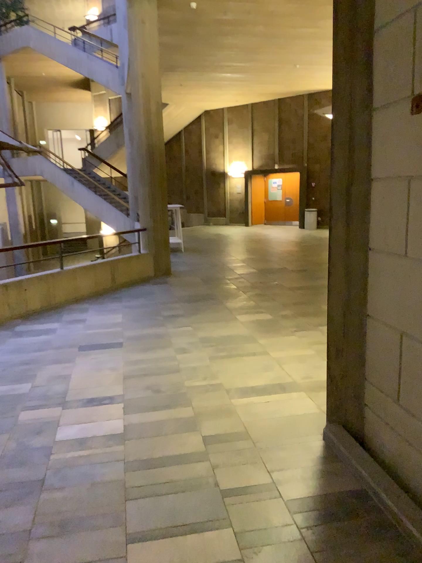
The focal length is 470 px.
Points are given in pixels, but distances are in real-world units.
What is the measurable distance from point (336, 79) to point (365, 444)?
220cm

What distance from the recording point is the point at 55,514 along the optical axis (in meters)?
2.35

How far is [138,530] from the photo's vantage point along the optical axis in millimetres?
2238

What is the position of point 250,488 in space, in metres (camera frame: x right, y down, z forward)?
(0.22, 1.14, 2.51)

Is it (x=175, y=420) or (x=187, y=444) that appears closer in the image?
(x=187, y=444)

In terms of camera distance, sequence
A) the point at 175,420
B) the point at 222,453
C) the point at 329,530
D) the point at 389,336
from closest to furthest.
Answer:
the point at 329,530 < the point at 389,336 < the point at 222,453 < the point at 175,420

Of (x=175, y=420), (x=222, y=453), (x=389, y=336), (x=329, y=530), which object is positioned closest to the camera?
(x=329, y=530)

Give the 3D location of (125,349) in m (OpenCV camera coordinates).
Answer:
(-0.86, 0.75, 4.73)

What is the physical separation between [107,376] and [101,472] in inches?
56.2

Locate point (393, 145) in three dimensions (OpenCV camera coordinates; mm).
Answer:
(949, -674, 2420)

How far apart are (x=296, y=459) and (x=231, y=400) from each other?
0.89 metres

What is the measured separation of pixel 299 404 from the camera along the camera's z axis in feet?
11.3

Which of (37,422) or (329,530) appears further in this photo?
(37,422)

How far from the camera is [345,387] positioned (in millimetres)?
2998

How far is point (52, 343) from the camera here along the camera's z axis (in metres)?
4.99

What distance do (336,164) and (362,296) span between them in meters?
0.81

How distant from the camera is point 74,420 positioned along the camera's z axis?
332 centimetres

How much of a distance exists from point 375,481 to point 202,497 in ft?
2.99

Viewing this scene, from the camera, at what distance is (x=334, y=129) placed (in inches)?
107

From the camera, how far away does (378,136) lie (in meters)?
2.55

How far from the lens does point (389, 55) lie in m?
2.38

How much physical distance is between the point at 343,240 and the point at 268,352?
195 cm
